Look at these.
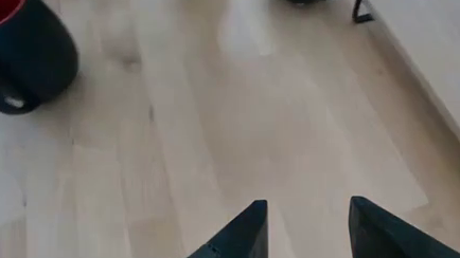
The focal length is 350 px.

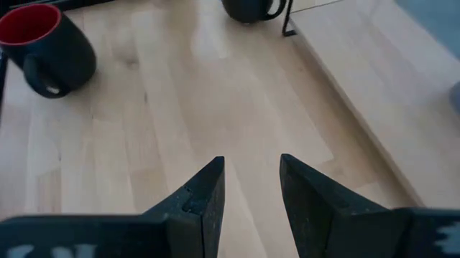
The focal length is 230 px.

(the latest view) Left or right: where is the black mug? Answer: Left.
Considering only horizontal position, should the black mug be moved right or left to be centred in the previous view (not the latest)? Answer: Right.
